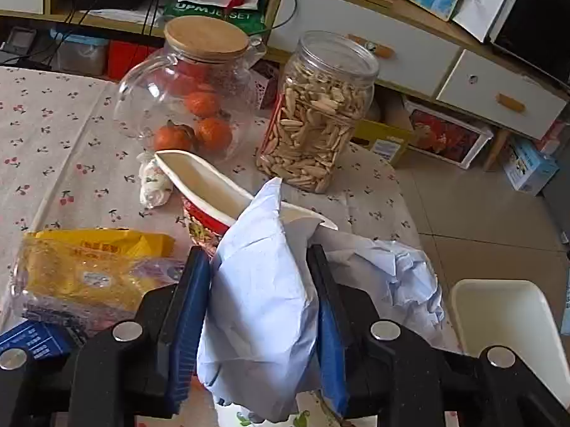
1. If the image were flipped top to bottom before planning, on which side, left or right, would the microwave at <555, 27> appear?
right
2. With pixel x increasing to the right, is the white trash bin at <510, 313>'s x-coordinate minus the image centre's x negative or positive?
positive
